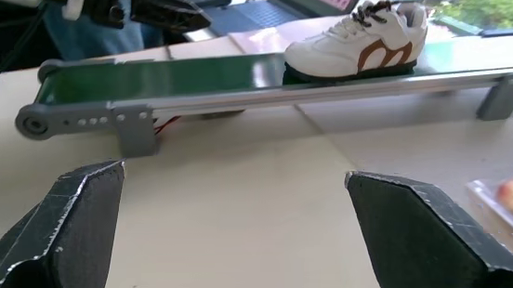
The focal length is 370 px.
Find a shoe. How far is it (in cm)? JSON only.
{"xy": [377, 42], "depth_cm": 35.8}
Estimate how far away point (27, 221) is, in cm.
6.5
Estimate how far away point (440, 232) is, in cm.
6.7
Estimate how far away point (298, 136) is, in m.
0.430
